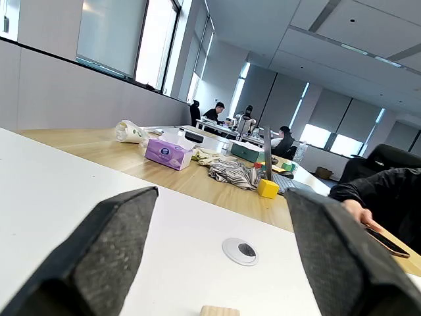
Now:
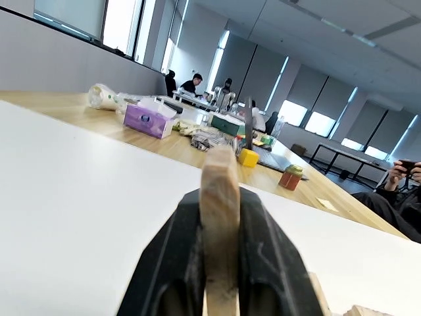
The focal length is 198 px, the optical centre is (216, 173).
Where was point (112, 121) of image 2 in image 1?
[135, 155]
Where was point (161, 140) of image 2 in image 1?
[179, 172]
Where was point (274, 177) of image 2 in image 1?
hidden
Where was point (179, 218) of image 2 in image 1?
on the gripper
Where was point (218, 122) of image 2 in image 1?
[237, 149]
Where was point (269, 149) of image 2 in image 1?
[290, 177]
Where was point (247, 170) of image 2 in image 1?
[265, 202]
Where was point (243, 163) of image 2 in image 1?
[262, 194]
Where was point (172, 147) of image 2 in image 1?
[189, 178]
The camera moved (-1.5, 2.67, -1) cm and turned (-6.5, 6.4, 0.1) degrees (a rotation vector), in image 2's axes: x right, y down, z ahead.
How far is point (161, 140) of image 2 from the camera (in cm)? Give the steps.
Same point in image 1: (179, 172)
Lens distortion: small
With the camera's turn undone = (179, 172) rotated by (6.5, -6.4, -0.1) degrees = (155, 149)
Disparity in y = 149 - 140 = 9 px, too small to triangulate
Depth by eye ≈ 56.8 cm
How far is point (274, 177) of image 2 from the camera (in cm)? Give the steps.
Same point in image 1: hidden, so can't triangulate
Depth by eye ≈ 62.5 cm
